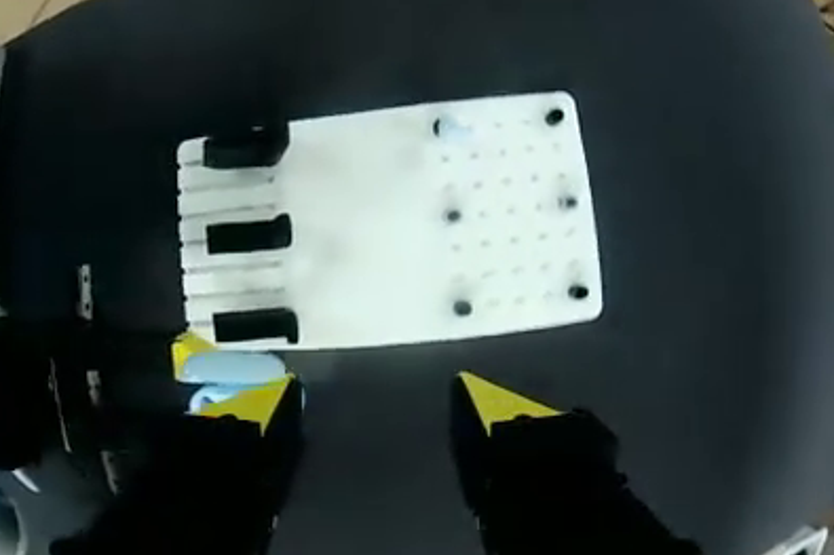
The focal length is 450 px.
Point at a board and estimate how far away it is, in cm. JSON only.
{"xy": [421, 224], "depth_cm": 29.5}
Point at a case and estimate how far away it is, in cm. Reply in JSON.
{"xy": [235, 368], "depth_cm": 17.4}
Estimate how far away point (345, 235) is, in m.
0.298
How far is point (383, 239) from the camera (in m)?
0.296
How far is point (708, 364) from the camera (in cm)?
27.4
